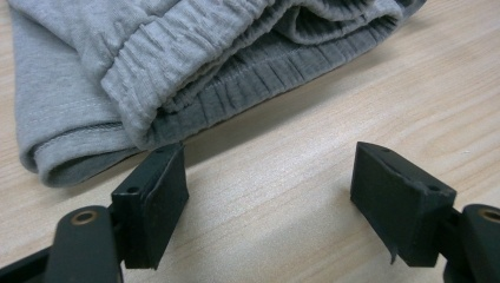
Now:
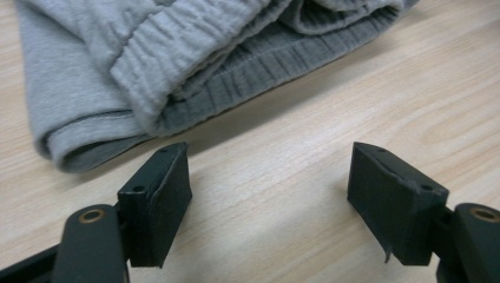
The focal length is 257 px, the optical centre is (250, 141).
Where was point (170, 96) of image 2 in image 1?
[160, 109]
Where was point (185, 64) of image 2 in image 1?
[175, 77]
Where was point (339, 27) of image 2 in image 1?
[336, 37]
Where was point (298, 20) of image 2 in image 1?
[294, 30]
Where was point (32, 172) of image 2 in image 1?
[18, 186]
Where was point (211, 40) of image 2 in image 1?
[202, 52]
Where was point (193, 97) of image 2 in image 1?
[185, 109]
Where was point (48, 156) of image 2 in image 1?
[35, 170]
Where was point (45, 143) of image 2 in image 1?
[31, 156]
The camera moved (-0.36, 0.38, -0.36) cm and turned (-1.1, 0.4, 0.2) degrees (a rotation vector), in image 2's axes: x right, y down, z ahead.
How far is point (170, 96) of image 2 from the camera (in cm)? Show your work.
Match in image 1: (160, 109)
Lens distortion: small
Without the rotation = (160, 109) rotated by (1.1, -0.4, -0.2) degrees = (158, 104)
Disparity in x = 158 - 170 = -12 px
Pixels from centre = 158 - 250 = -92 px
Depth = (focal length × move right - pixels from centre × move ahead) / disparity = (257 × (-0.36) - (-92) × (-0.36)) / (-12) = (-92.52 - 33.12) / (-12) = -125.64 / (-12) = 10.5 cm
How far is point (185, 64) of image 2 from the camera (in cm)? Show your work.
Match in image 1: (175, 77)
Lens distortion: small
Without the rotation = (175, 77) rotated by (1.1, -0.4, -0.2) degrees = (172, 72)
Disparity in x = 172 - 185 = -13 px
Pixels from centre = 172 - 250 = -78 px
Depth = (focal length × move right - pixels from centre × move ahead) / disparity = (257 × (-0.36) - (-78) × (-0.36)) / (-13) = (-92.52 - 28.08) / (-13) = -120.6 / (-13) = 9.3 cm
